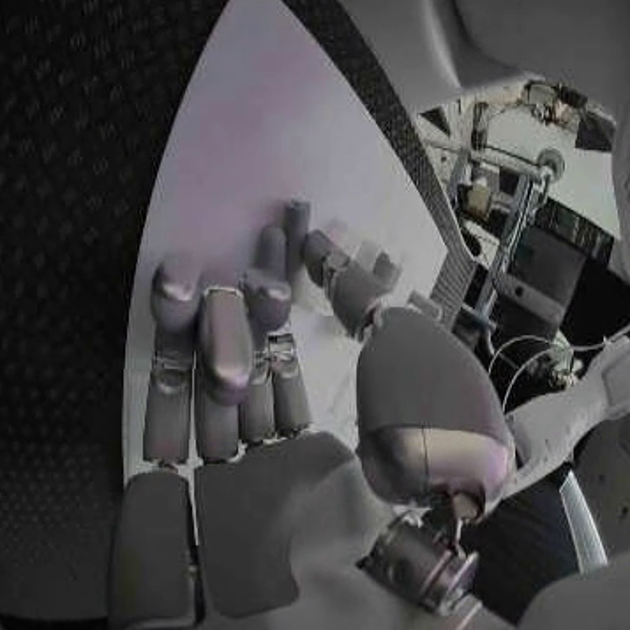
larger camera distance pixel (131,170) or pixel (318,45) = pixel (318,45)
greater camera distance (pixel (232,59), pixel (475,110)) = pixel (475,110)
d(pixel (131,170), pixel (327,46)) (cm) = 11.8
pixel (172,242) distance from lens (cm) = 9.8
